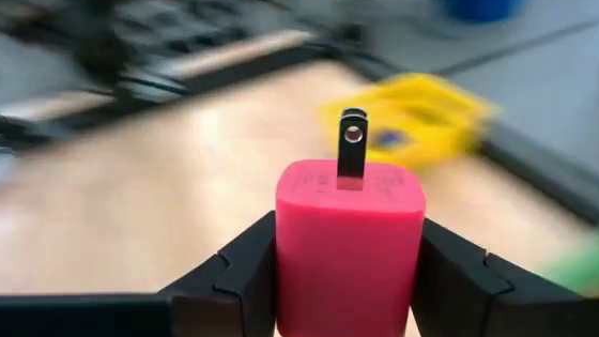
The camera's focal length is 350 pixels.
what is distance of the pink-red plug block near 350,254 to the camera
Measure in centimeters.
approximately 7.5 centimeters

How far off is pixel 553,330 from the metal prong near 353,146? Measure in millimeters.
approximately 49 millimeters

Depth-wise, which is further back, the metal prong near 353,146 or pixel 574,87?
pixel 574,87

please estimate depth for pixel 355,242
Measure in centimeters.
approximately 7.5 centimeters

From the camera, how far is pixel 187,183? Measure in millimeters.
approximately 413 millimeters

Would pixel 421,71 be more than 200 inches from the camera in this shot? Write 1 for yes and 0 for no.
0

